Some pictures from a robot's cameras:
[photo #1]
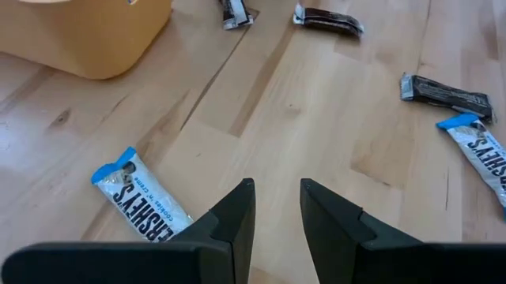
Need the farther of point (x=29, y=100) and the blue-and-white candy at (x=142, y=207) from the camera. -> Point (x=29, y=100)
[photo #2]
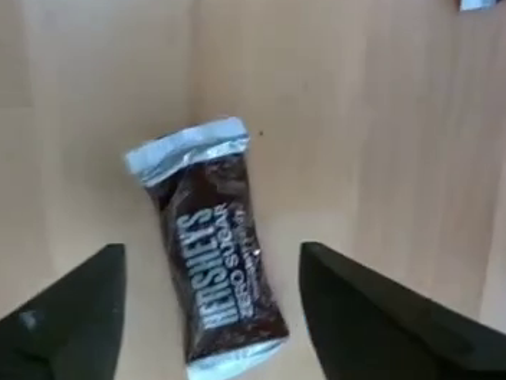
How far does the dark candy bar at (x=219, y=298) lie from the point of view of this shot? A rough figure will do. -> 12 centimetres
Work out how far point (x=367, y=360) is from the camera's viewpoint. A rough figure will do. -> 9 centimetres
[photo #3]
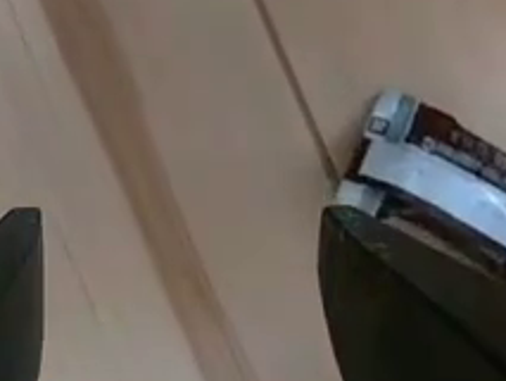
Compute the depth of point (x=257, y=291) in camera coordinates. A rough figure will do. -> 18 centimetres
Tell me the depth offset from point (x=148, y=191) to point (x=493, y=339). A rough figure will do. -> -9 centimetres
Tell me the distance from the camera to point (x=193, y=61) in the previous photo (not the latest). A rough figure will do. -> 12 centimetres
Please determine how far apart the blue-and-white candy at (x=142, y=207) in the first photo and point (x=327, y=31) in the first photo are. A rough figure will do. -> 25 centimetres
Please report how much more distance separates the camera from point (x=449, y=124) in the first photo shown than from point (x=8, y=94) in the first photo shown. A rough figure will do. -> 3 centimetres
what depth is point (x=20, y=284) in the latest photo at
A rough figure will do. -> 8 centimetres
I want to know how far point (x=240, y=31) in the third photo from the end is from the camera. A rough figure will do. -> 26 centimetres
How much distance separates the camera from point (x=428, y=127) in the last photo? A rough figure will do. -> 18 centimetres
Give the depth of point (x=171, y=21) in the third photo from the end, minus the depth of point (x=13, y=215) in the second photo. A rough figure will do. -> 13 centimetres
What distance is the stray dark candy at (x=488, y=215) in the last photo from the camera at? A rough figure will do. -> 18 centimetres
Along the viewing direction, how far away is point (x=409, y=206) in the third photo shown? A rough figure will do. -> 17 centimetres
